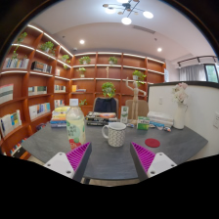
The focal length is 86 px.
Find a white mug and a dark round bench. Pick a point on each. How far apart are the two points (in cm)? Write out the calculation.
White mug: pixel (115, 134), depth ≈ 35.2 cm
Dark round bench: pixel (151, 143), depth ≈ 38.0 cm
Difference across the image ≈ 20.6 cm
Depth difference = 38.0 − 35.2 = 2.8 cm
Total distance = √(difference across the image² + depth difference²) = √(20.6² + 2.8²) = 20.8 cm
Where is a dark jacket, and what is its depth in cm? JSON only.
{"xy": [105, 103], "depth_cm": 127.2}
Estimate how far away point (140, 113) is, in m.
1.26
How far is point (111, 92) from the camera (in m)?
2.45
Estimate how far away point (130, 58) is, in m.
2.43
